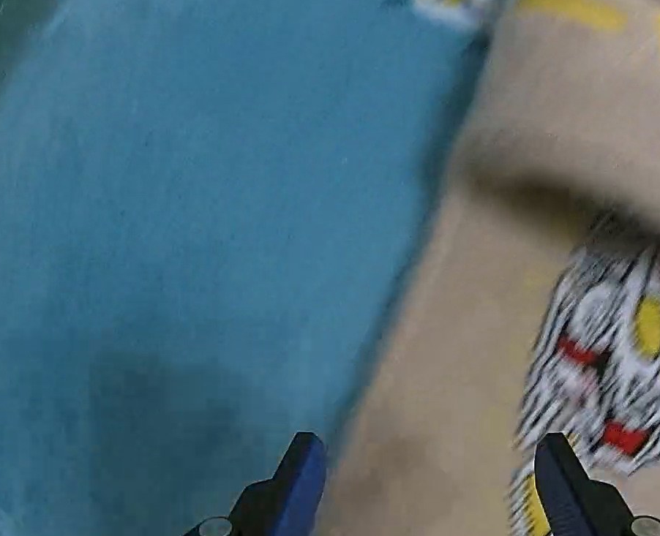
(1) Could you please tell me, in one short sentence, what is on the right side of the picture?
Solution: It is a piece of soft beige fabric with a black, white, red and yellow printed design.
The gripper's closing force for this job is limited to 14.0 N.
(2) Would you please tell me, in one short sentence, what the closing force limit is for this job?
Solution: The closing force limit is 14.0 N.
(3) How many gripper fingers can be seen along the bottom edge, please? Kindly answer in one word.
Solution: Two
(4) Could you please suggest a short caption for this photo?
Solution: Gripper above a printed beige cloth
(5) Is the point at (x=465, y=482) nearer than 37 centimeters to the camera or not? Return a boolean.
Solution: true
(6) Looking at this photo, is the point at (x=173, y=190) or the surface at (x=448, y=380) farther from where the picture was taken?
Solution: the point at (x=173, y=190)
